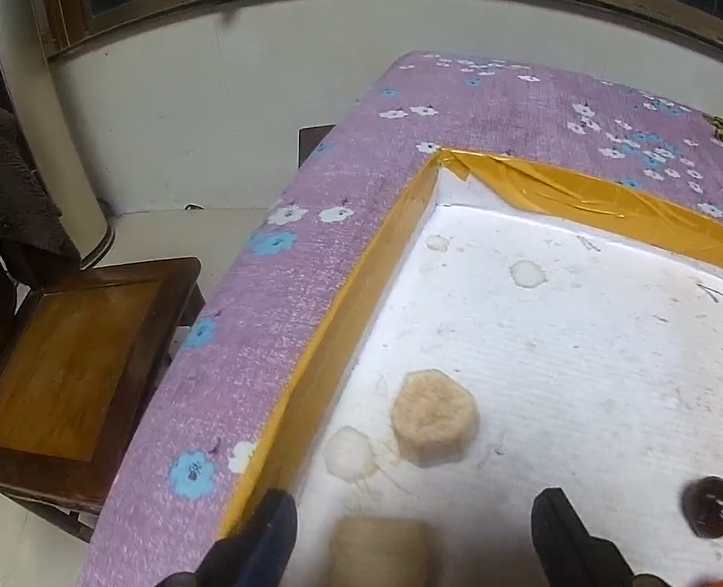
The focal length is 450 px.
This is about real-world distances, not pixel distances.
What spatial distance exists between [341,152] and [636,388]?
0.273 m

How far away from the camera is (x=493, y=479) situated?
0.511 ft

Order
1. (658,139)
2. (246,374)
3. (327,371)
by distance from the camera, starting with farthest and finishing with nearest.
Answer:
(658,139) > (246,374) > (327,371)

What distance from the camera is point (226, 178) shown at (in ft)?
5.210

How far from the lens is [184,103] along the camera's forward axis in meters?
1.388

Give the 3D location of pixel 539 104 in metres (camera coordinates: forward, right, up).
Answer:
(0.419, 0.179, 0.210)

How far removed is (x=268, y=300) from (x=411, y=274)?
0.077 m

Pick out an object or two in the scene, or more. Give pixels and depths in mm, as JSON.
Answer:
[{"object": "dark round fruit", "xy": [711, 507], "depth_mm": 118}, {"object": "wooden chair", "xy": [70, 373], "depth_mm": 559}]

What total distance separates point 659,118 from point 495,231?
0.410m

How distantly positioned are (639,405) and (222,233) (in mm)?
1576

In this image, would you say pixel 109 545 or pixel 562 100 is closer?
pixel 109 545

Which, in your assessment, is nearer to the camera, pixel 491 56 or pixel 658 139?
pixel 658 139

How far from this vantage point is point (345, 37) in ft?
3.790

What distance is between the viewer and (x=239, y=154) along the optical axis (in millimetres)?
1505

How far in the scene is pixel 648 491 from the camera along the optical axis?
0.467ft

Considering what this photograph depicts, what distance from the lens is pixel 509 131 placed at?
379 mm

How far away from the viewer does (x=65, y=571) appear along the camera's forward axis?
691 mm

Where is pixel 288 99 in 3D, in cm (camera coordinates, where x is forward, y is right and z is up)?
(132.8, -24.2, 62.7)
